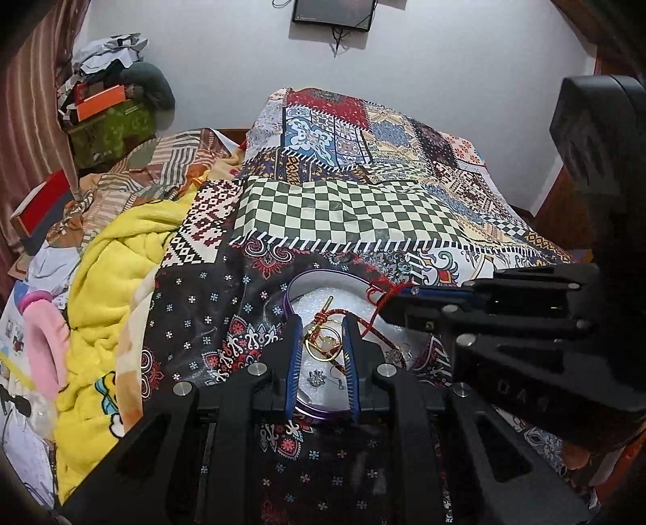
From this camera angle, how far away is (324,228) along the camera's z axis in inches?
9.54

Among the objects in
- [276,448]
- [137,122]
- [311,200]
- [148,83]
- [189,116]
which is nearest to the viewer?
[276,448]

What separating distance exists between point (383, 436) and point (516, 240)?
0.332m

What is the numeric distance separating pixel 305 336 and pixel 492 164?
2.010 metres

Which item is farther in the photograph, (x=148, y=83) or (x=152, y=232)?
(x=148, y=83)

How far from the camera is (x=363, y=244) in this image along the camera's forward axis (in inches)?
9.29

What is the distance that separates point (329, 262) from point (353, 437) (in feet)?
0.486

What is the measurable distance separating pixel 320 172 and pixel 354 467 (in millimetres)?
462

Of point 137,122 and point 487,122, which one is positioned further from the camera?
point 487,122

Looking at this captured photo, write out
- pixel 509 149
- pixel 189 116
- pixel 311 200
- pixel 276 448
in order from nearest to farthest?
pixel 276 448
pixel 311 200
pixel 189 116
pixel 509 149

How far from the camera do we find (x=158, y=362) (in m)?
0.153

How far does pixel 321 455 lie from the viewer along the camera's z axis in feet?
0.373

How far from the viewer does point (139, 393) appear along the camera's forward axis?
0.140 m

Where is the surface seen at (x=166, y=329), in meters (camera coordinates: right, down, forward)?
(-0.128, 0.056, 0.167)

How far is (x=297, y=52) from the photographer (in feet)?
3.227

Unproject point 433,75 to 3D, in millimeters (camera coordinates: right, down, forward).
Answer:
(643, -1087, 1048)

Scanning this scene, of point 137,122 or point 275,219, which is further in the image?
point 137,122

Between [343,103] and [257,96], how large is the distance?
2.799 ft

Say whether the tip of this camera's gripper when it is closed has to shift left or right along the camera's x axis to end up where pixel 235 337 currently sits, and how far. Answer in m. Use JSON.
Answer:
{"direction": "left", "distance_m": 0.063}

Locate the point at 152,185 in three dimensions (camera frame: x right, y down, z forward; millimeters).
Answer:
(-505, -219, 579)

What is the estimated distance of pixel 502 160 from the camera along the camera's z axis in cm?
142.8

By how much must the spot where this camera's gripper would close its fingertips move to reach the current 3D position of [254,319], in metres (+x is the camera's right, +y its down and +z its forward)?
(-0.050, 0.008, 0.042)

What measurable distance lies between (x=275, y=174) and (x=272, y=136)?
14.6cm

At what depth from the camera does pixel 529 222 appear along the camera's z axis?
1.710 meters

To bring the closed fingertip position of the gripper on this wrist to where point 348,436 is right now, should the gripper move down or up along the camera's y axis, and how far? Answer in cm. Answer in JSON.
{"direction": "down", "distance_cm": 7.1}

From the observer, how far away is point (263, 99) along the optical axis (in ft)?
3.886

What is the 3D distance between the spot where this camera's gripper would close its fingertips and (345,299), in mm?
44
